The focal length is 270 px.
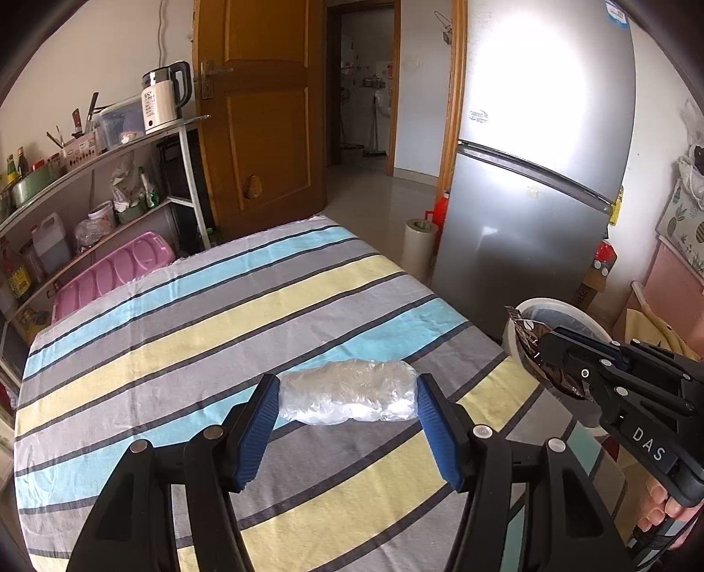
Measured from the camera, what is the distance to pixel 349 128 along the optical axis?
9.140ft

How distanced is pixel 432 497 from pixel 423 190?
7.896ft

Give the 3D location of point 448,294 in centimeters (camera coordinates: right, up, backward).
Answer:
(35.0, 4.8, -90.8)

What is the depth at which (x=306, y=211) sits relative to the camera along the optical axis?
5.134ft

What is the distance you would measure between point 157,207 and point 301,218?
86.1cm

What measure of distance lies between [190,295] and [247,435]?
275 mm

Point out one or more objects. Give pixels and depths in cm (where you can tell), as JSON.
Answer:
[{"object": "white trash bin", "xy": [559, 312], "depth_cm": 35.5}, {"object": "crumpled clear plastic wrap", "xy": [349, 390]}, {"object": "sachet", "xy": [528, 341], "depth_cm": 14.0}, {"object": "striped tablecloth", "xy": [211, 325], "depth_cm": 25.6}]

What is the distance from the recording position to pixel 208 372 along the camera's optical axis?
0.705ft

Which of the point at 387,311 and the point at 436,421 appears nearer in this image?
the point at 436,421

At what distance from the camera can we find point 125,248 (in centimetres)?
77.8

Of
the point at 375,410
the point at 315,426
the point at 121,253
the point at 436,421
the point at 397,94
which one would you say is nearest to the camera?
the point at 436,421

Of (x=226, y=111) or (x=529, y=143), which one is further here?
(x=226, y=111)

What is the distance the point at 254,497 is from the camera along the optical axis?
141mm

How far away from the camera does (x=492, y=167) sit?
57.5 cm

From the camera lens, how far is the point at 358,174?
7.999ft

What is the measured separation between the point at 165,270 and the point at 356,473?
0.36 m

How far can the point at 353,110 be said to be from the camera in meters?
2.70

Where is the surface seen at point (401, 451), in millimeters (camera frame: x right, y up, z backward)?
(38, -102, -170)
